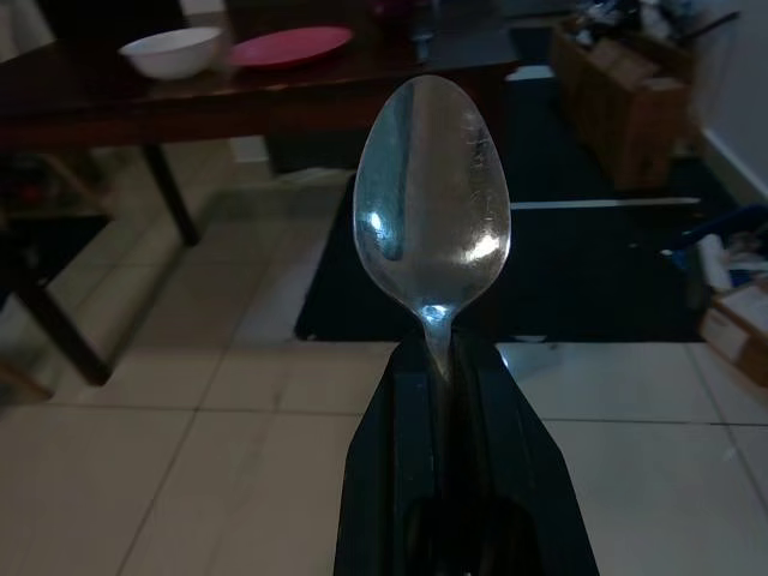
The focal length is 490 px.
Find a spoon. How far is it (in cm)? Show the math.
Pixel: (429, 198)
Endpoints: (353, 229), (510, 229)
Size in the image = 510 - 353 = 157 px
Real size ≈ 3.7 cm
Depth = focal length · real size / size in the image = 490 · 3.7 / 157 = 11.5 cm
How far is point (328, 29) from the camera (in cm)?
82.9
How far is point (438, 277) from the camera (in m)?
0.109
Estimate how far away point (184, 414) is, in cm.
106.1
